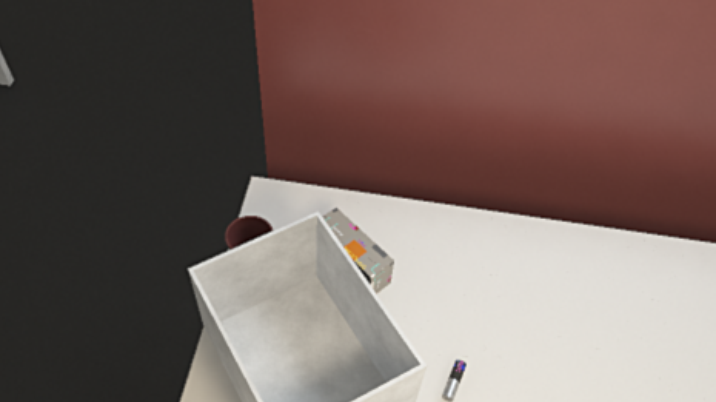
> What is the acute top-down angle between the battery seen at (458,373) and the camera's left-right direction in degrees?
approx. 67 degrees
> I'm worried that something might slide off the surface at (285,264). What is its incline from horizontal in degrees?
approx. 90 degrees
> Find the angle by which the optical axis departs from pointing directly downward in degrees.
approx. 38 degrees
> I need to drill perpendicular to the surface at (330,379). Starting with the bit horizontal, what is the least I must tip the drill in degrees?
approx. 90 degrees
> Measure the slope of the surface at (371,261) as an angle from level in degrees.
approx. 0 degrees
